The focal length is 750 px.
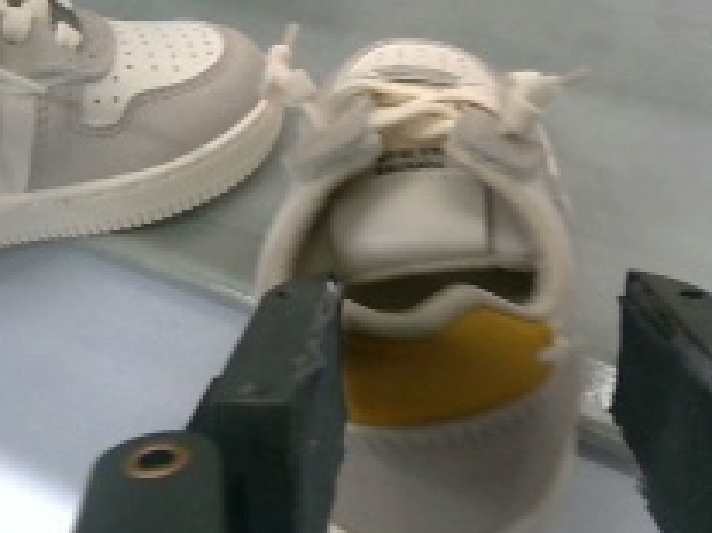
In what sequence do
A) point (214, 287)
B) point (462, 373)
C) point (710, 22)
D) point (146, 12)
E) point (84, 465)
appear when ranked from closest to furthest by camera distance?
point (462, 373), point (84, 465), point (214, 287), point (710, 22), point (146, 12)

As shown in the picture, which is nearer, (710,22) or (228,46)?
(228,46)

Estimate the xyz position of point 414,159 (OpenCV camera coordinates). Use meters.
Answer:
(0.011, -0.019, 0.133)

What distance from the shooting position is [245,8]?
30.1 cm

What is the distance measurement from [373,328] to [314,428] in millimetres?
32

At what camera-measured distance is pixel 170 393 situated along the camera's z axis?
0.207m

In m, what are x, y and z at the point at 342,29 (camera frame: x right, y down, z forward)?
(-0.004, -0.089, 0.285)

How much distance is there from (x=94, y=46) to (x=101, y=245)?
0.200ft

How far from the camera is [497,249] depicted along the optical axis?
0.133m

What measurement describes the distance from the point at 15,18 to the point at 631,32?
19.6cm

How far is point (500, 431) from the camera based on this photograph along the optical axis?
0.393ft

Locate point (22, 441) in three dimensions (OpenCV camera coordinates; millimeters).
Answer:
(-88, 47, 205)

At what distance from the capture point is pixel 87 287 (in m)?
0.232

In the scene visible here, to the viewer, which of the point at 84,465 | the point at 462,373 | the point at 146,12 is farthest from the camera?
the point at 146,12

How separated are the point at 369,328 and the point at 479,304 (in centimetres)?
2.5

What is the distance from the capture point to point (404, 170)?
132 millimetres

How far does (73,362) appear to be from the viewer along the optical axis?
0.217 meters

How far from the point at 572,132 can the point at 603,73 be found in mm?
30

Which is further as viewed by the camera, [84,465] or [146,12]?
[146,12]

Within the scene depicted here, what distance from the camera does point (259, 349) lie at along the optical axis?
83 mm

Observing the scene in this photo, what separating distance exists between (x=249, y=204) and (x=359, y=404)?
5.64 inches

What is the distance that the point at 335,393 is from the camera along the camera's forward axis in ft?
0.293
